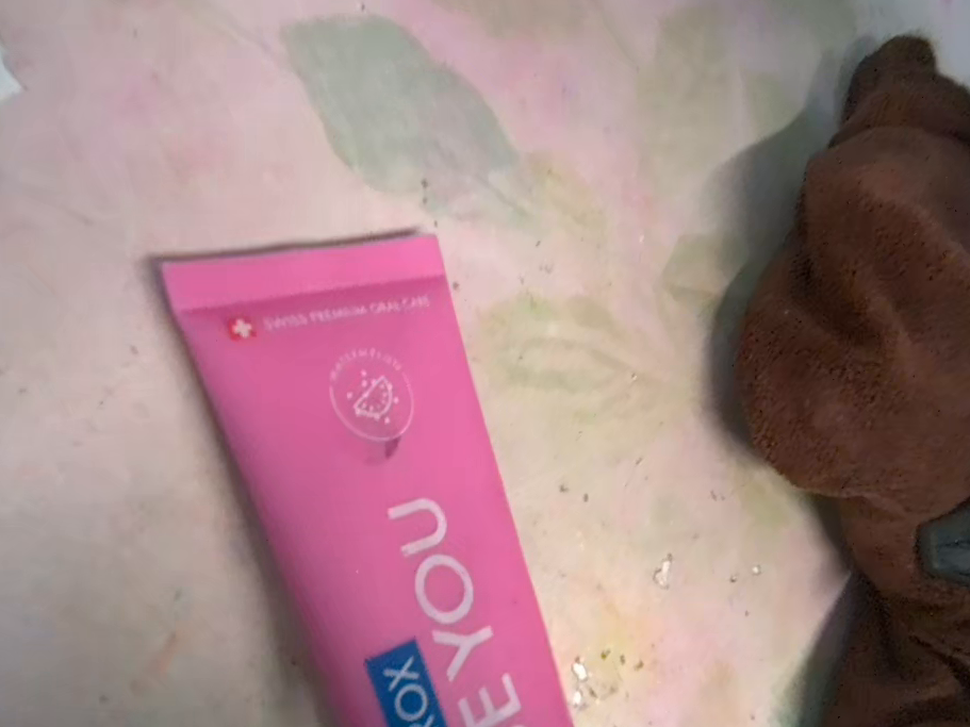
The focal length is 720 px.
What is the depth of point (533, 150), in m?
0.143
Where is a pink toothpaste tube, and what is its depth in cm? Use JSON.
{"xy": [324, 337], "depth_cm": 10.5}
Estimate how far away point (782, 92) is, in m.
0.197
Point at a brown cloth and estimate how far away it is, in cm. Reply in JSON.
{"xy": [906, 391], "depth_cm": 14.8}
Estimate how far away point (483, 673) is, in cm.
10.3
